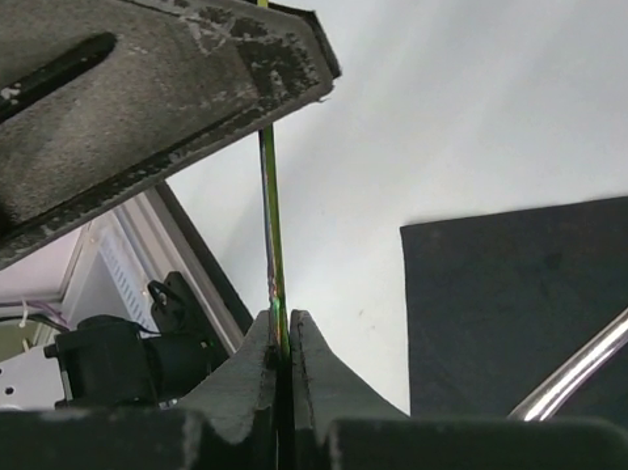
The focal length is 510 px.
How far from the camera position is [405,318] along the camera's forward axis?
1.175ft

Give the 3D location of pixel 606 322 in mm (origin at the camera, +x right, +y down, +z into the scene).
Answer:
(154, 46, 273)

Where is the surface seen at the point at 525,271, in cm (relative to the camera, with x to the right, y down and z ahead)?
(12.3, 2.2, 30.4)

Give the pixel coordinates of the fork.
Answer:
[273, 180]

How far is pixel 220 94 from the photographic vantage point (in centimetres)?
8.8

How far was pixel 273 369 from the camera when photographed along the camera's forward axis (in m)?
0.097

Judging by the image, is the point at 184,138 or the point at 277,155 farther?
the point at 277,155

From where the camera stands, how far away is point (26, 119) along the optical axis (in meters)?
0.088

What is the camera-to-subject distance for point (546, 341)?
29.3 centimetres

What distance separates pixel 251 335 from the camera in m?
0.120

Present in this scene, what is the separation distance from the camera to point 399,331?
36.2 centimetres

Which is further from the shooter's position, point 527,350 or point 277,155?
point 277,155

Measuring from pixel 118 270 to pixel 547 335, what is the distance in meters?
0.512

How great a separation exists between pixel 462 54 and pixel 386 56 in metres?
0.060

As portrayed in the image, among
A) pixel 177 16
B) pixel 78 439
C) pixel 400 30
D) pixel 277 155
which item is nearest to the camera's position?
pixel 78 439

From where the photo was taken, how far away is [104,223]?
0.666 meters

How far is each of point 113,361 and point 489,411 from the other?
0.946 feet

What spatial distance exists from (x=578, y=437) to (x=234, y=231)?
0.464m
